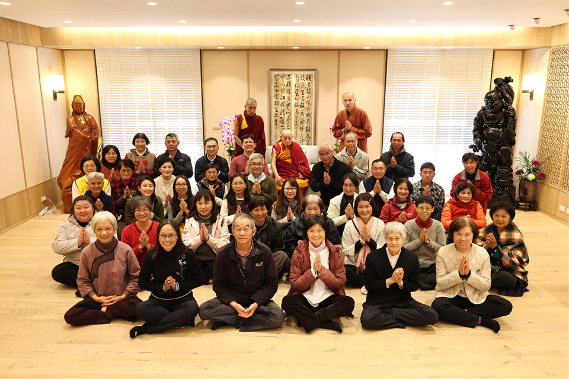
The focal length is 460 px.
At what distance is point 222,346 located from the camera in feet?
11.9

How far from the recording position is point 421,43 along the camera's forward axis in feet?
25.3

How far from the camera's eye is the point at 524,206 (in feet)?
24.9

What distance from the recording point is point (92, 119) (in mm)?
7758

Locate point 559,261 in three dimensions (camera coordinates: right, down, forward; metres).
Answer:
(3.24, 0.85, 5.41)

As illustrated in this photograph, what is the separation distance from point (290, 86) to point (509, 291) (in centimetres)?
511

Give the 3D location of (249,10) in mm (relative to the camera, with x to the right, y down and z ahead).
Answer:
(-428, -2174, 5574)

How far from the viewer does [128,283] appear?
4.07 m

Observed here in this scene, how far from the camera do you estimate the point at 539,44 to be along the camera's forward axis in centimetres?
742

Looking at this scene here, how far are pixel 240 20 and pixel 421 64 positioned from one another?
3.59 meters

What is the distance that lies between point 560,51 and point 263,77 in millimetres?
4752

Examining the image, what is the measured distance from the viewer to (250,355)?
3516mm

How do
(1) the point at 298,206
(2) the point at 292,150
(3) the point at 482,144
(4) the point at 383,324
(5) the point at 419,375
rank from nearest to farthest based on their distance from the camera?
(5) the point at 419,375 → (4) the point at 383,324 → (1) the point at 298,206 → (2) the point at 292,150 → (3) the point at 482,144

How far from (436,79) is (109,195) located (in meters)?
5.98

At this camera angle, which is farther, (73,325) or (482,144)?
(482,144)

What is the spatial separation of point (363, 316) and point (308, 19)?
4.24m

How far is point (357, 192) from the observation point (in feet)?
18.5

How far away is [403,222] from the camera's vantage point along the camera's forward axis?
194 inches

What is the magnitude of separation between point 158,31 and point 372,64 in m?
3.72

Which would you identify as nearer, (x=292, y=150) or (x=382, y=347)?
(x=382, y=347)

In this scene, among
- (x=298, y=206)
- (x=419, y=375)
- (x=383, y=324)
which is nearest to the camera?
(x=419, y=375)

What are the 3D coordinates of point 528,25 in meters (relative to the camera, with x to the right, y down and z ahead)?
(3.61, -2.43, 6.80)
